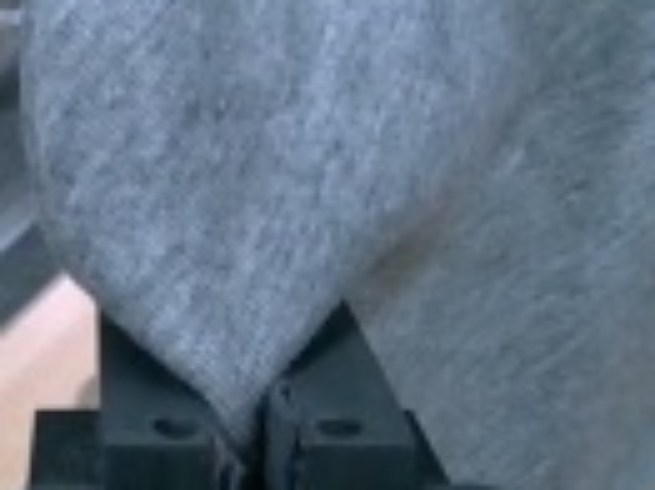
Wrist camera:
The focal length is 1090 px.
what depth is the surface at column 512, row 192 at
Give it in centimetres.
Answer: From the viewpoint of this photo, the surface at column 512, row 192 is 15.1 centimetres away.
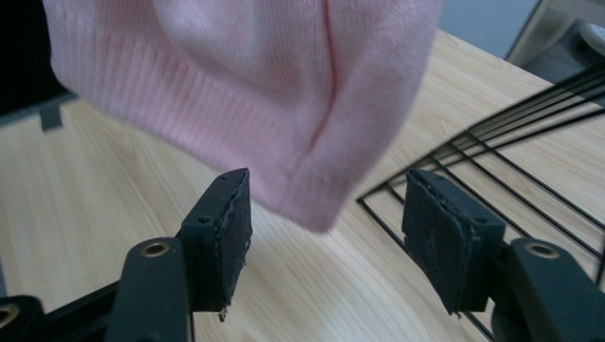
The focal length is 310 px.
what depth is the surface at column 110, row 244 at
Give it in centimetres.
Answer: From the viewpoint of this photo, the surface at column 110, row 244 is 26.2 centimetres away.
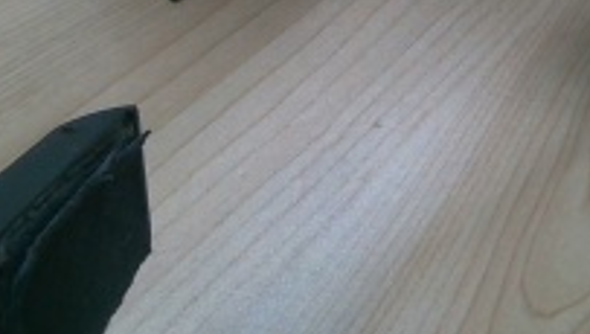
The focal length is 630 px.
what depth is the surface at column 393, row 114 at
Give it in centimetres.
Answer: From the viewpoint of this photo, the surface at column 393, row 114 is 19.3 centimetres away.
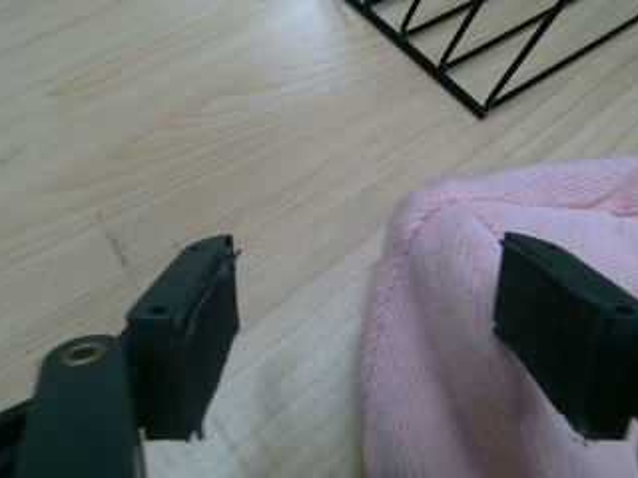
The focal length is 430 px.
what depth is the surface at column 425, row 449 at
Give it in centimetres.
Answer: From the viewpoint of this photo, the surface at column 425, row 449 is 10.5 centimetres away.
